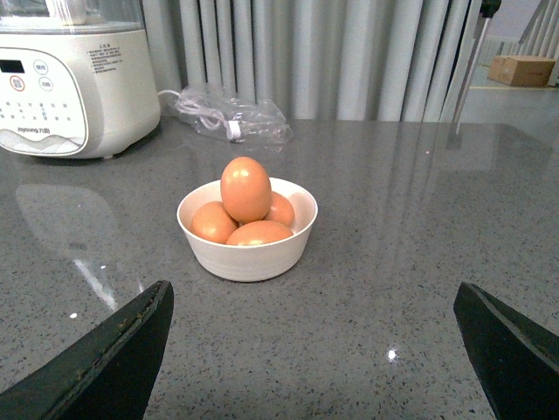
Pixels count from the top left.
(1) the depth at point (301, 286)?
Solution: 28.2 cm
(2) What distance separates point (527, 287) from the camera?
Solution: 28.2 cm
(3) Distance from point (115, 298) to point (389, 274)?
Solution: 22.3 cm
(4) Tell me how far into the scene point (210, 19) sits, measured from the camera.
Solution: 61.4 cm
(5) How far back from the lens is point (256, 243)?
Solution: 26.5 cm
